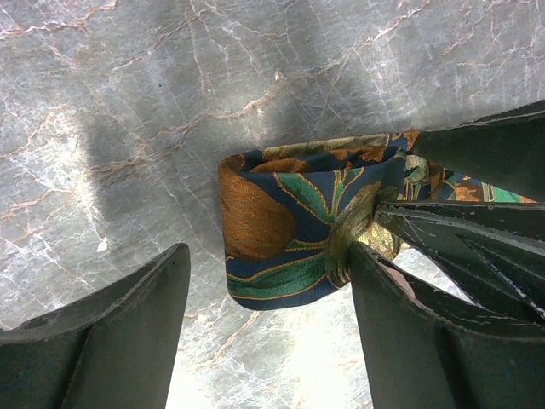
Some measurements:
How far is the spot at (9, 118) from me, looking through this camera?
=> Depth: 0.135 metres.
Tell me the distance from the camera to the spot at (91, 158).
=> The spot at (91, 158) sits about 0.147 metres away.
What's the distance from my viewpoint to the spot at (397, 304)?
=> The camera is 0.091 metres from the spot at (397, 304).
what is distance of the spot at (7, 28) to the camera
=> Estimated at 0.128 metres.
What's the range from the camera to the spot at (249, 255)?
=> 0.133 metres from the camera.
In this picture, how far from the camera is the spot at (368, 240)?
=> It's roughly 0.150 metres from the lens.
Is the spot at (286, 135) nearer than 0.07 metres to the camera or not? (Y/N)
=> N
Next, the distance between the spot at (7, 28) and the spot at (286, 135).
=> ~0.112 metres
